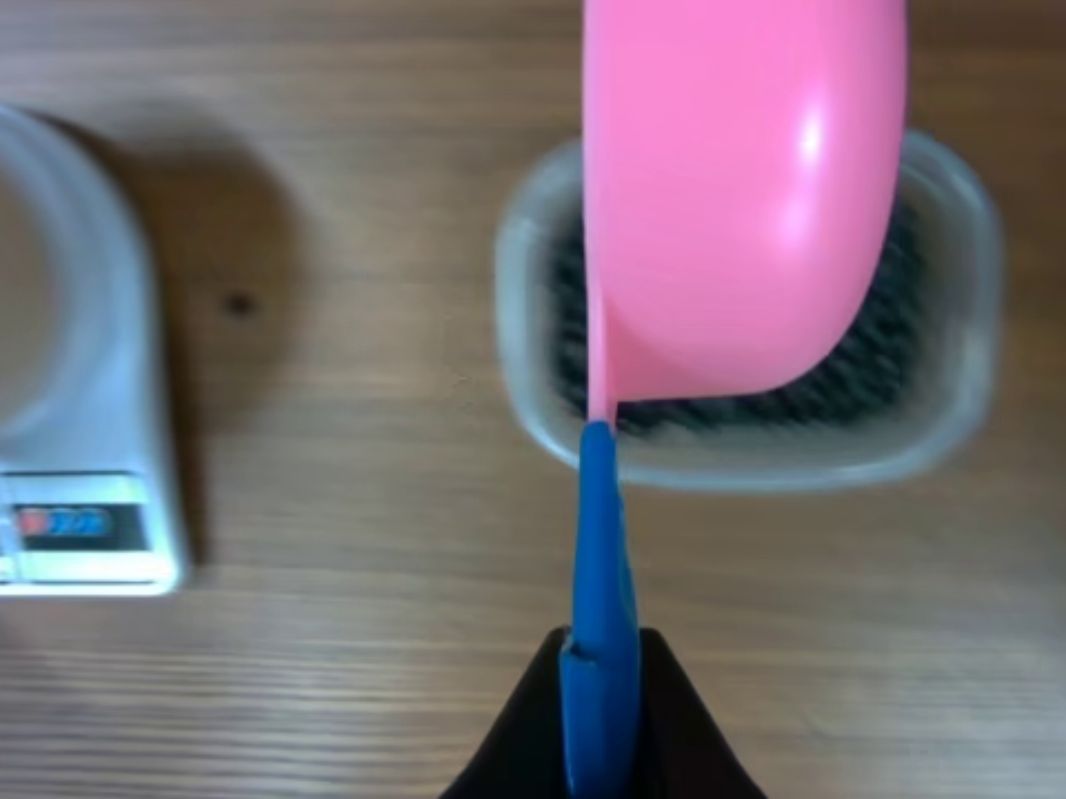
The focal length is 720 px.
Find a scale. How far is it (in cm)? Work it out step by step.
Pixel: (41, 462)
Opposite edges: (45, 125), (45, 593)
Apparent size = 593 − 125 = 468 px
Real size ≈ 21.0 cm
Distance from the camera = focal length × real size ÷ apparent size = 720 × 21.0 ÷ 468 = 32.3 cm
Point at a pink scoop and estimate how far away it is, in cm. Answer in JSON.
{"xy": [745, 89], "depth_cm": 9.2}
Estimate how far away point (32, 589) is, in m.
0.334
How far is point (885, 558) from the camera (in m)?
0.320
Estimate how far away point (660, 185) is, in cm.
9.6
